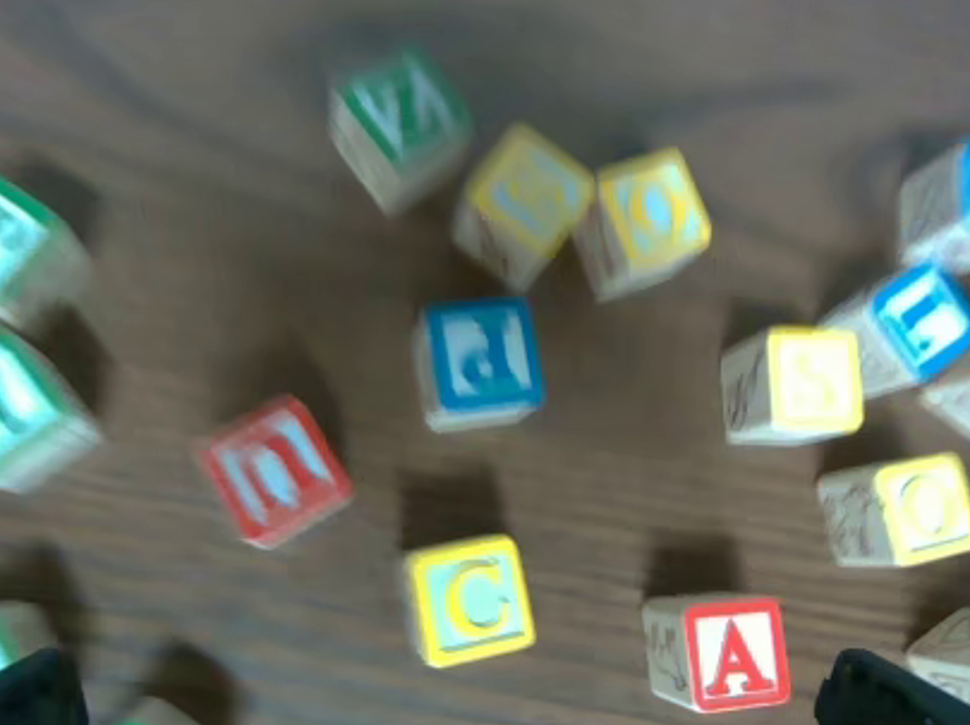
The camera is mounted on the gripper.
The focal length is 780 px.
(1) If the picture were gradually cropped from its left side, which of the yellow cube at pixel (465, 577) or the yellow block at pixel (923, 484) would survive longer?
Solution: The yellow block.
(2) To widen the gap between the yellow block at pixel (923, 484) and the red-printed block at pixel (274, 467), which way in the picture should the yellow block at pixel (923, 484) be slid, right or left?
Solution: Right.
(3) From the camera's view, to catch the red-printed block at pixel (274, 467) before it topples sideways into the yellow cube at pixel (465, 577), put the support on its left or right side?
Solution: Right.
